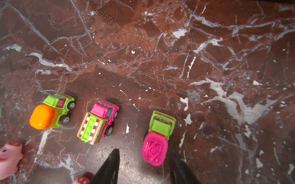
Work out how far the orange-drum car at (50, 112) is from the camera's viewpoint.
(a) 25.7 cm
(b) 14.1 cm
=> b
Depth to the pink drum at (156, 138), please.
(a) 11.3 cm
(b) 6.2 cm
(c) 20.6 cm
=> a
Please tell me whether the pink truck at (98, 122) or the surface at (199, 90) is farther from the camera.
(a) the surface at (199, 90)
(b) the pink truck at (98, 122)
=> a
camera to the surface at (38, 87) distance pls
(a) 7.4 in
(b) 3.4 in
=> a
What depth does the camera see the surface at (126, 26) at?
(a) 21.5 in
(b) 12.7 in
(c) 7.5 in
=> c
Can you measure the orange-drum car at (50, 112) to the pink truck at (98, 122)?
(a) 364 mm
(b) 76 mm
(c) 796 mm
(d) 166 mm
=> b
